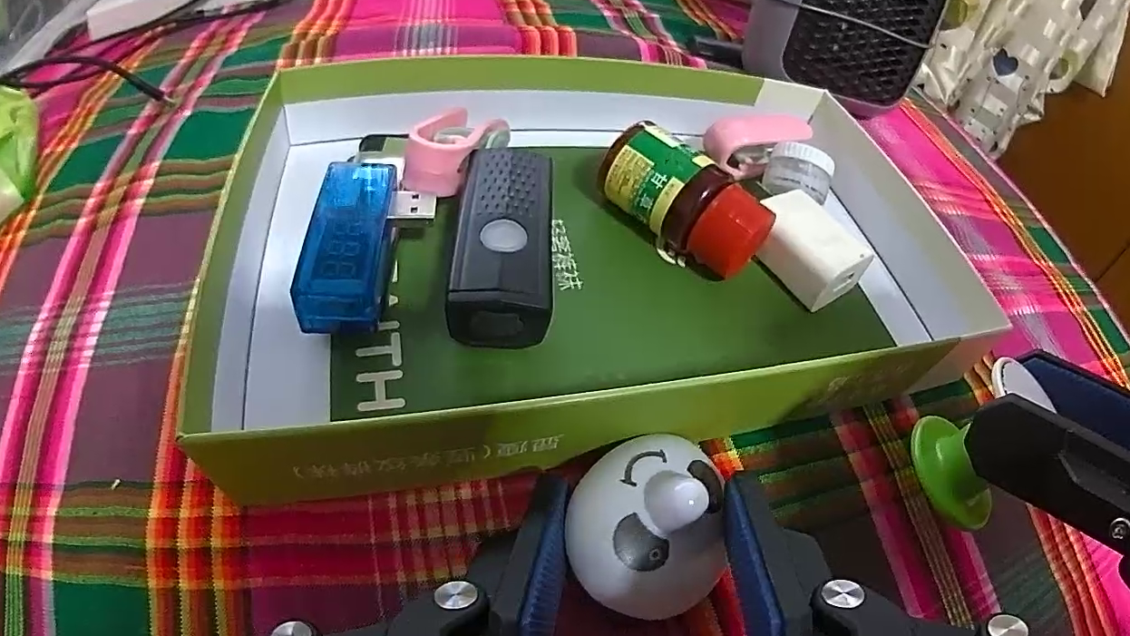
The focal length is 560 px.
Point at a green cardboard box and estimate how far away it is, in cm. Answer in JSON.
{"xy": [482, 445], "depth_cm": 11.0}
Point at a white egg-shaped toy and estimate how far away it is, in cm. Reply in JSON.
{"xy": [645, 535], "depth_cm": 10.7}
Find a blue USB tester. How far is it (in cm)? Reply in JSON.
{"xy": [341, 249], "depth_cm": 12.3}
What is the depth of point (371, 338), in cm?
13.9
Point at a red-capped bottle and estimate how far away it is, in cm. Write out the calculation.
Location: (686, 200)
Edges: (617, 138), (747, 262)
Span in the image = √((747 - 617)² + (262 - 138)²) = 180 px
Physical span ≈ 5.9 cm
Depth = focal length × physical span / span in the image = 560 × 5.9 / 180 = 18.4 cm
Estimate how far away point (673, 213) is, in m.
0.172
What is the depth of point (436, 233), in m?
0.166
